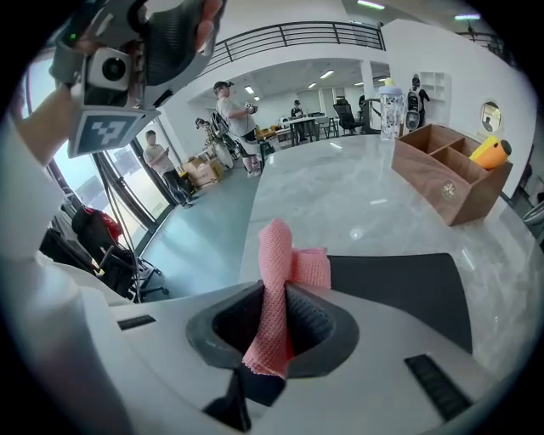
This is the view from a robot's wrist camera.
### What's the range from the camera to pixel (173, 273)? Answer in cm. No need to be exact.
112 cm

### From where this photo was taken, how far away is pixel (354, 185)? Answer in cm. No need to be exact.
23 cm

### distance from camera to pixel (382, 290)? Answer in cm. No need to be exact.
8 cm

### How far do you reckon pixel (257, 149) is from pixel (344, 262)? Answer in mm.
1777 mm

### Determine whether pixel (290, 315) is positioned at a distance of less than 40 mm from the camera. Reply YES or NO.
NO

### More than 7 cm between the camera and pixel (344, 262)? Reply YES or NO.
YES

